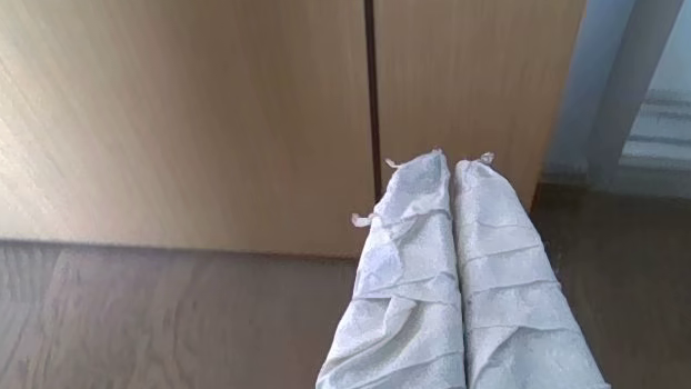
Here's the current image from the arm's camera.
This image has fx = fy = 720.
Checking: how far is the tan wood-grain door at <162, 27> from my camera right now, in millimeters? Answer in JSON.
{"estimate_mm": 568}
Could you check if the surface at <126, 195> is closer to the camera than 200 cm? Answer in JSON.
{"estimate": true}
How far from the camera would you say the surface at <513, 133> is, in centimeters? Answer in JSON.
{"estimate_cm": 62.9}
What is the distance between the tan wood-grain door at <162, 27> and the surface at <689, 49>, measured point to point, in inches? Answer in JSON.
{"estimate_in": 27.0}
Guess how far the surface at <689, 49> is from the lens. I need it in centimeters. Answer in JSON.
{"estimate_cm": 91.8}
